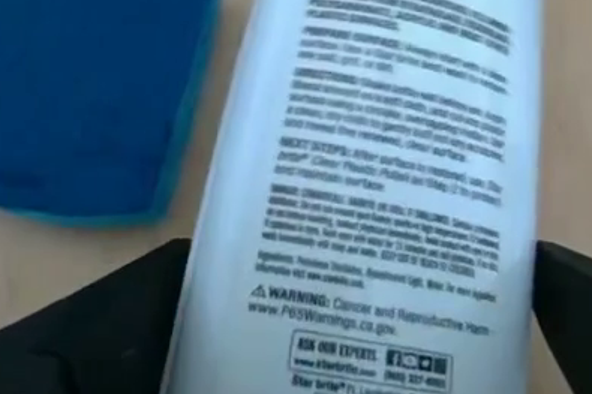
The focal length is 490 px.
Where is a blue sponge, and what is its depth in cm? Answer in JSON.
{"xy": [21, 54], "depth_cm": 11.6}
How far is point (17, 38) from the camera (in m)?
0.12
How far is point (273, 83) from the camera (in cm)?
8.7
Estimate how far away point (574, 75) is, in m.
0.14
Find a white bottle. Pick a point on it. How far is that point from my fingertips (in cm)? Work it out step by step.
Where the fingertips would meet: pixel (363, 259), depth ≈ 10.9 cm
White bottle: pixel (351, 337), depth ≈ 7.7 cm
Ahead = object depth − fingertip depth = 7.7 − 10.9 = -3.2 cm
Right of the fingertips ≈ -0.5 cm
Down from the fingertips ≈ 0.7 cm
Straight-line distance = √(ahead² + right² + down²) = √((-3.2)² + (-0.5)² + 0.7²) = 3.3 cm
